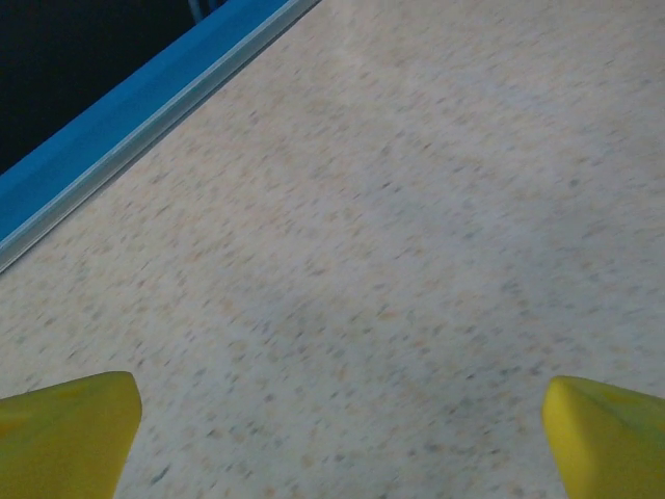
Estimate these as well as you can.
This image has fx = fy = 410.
lateral correction for the blue edge rail at 135,125:
left
the blue edge rail at 135,125 forward offset from fingertips along the gripper's pointing direction:
204 millimetres
hand-cam up/down offset from the tool axis to the blue edge rail at 135,125:
up by 25 millimetres
